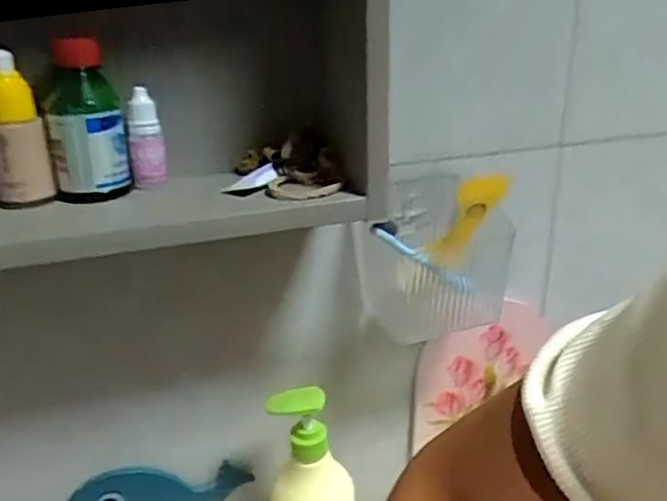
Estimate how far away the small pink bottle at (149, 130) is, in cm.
39.9
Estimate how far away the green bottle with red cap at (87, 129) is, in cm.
38.5
